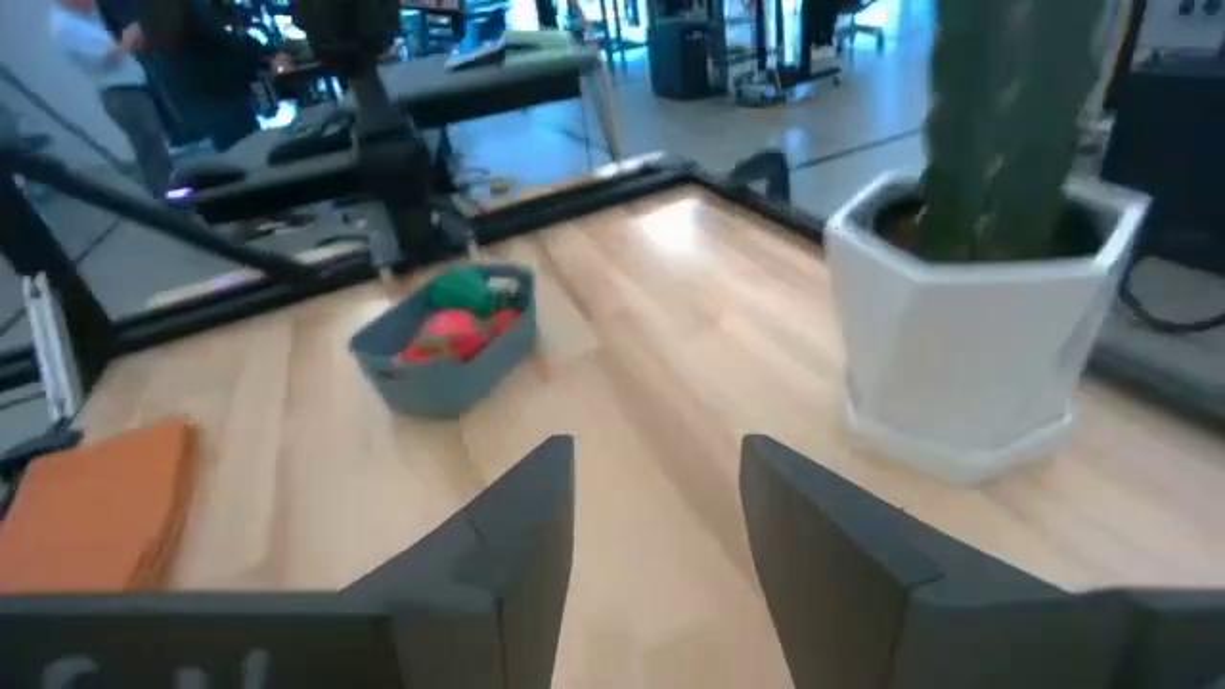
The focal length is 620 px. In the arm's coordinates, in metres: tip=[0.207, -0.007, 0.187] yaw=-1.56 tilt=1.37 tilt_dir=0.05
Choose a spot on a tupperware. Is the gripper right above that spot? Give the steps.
Tupperware: at (445, 345)
Going straight down, the gripper lands: below the picture
Offset right in the picture ≈ -0.171 m
Offset up in the picture ≈ 0.335 m
Picture right, in the arm's axes = (cos(yaw), sin(yaw)) = (cos(-1.56), sin(-1.56)) = (0.011, -1.000)
Picture up, in the arm's axes = (-sin(yaw), cos(yaw)) = (1.000, 0.011)
Move = offset right × picture right + offset up × picture up = -0.171 × (0.011, -1.000) + 0.335 × (1.000, 0.011) = (0.333, 0.175) m
New position = tip + move = (0.207, -0.007) + (0.333, 0.175) = (0.540, 0.168) m
Length of the move = √(0.333² + 0.175²) = 0.376 m
Lined up (within 0.02 m)? 0.376 ≥ 0.02, so no
